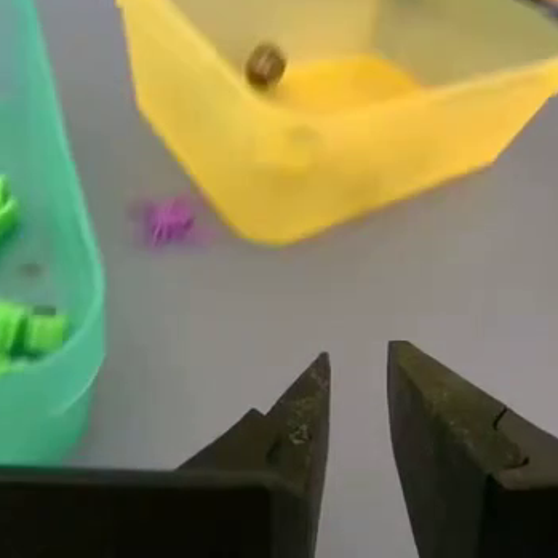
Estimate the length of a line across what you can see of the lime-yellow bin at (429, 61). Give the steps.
Actual span ~ 18.4 cm
Edge pixels: (144, 113), (533, 113)
Span in the image = 533 - 144 = 389 px
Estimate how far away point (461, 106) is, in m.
0.20
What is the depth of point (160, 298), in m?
0.18
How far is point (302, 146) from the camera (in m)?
0.16
